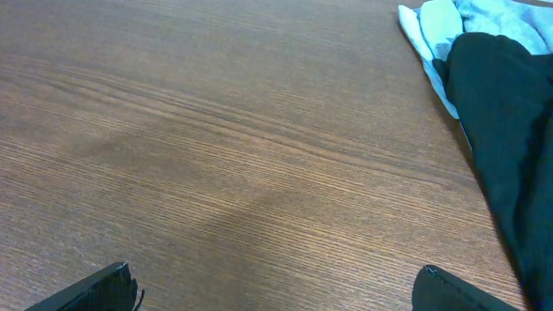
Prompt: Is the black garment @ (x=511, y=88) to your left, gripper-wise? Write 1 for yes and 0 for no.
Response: 0

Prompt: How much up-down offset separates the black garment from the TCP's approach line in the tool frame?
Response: 0.022 m up

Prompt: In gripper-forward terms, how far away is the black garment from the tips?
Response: around 0.216 m

